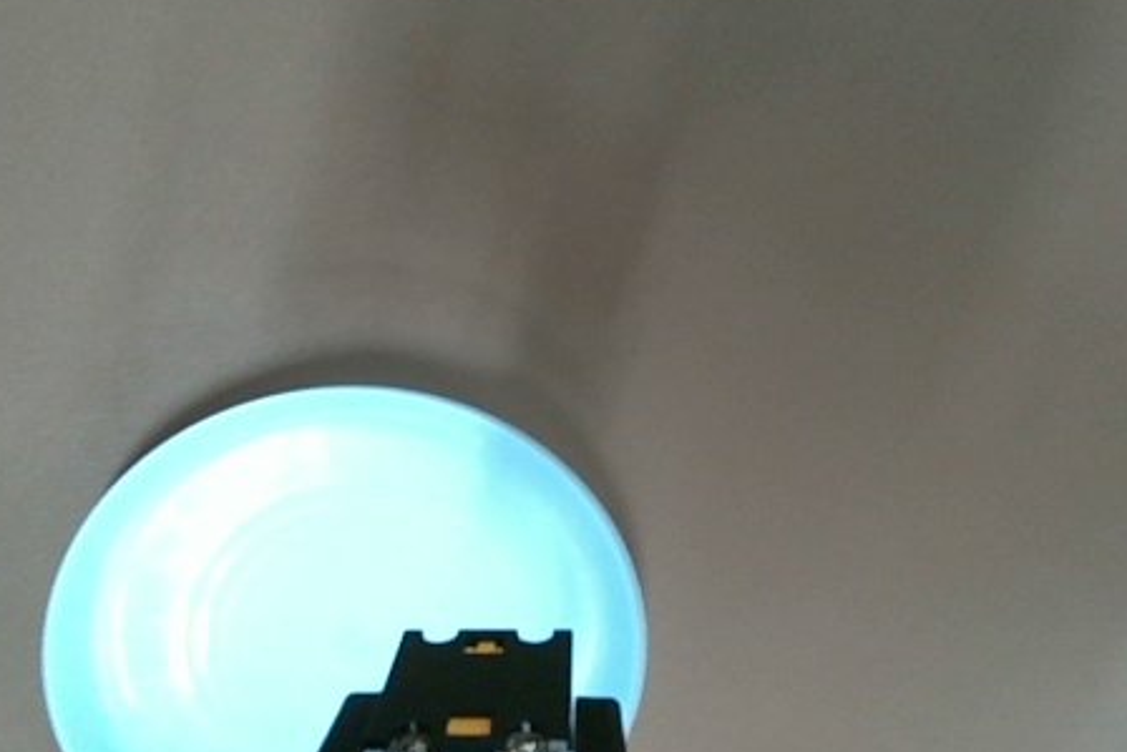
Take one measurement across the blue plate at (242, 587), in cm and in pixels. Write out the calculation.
Real size: about 17.8 cm
Opposite edges: (43, 674), (608, 517)
Size in the image = sqrt((608 - 43)^2 + (674 - 517)^2) = 586 px
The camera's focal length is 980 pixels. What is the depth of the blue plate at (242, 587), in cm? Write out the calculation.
Depth = focal length * real size / size in the image = 980 * 17.8 / 586 = 29.8 cm
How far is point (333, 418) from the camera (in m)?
0.29
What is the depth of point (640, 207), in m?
0.30
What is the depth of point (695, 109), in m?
0.29
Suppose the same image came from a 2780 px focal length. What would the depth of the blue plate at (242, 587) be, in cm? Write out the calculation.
Depth = focal length * real size / size in the image = 2780 * 17.8 / 586 = 84.4 cm
